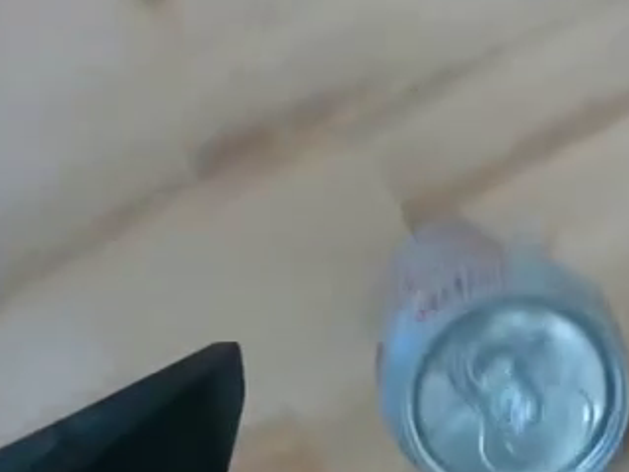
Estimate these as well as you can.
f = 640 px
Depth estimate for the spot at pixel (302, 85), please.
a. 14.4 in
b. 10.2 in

b

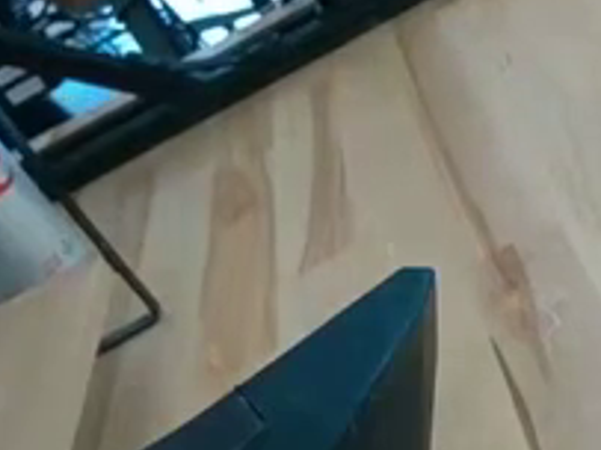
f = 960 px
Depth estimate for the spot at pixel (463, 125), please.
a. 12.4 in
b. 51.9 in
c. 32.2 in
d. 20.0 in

d

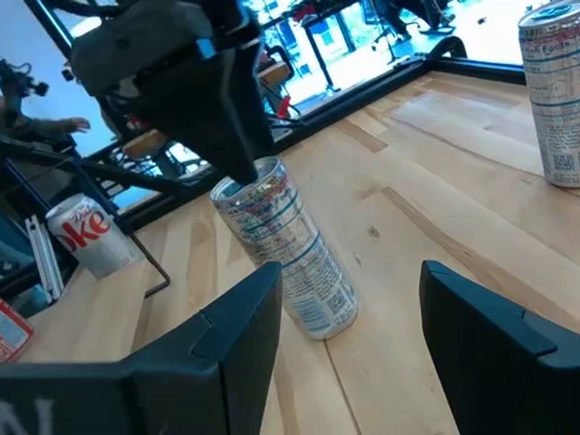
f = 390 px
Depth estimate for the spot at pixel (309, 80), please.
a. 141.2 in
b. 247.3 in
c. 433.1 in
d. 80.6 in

a

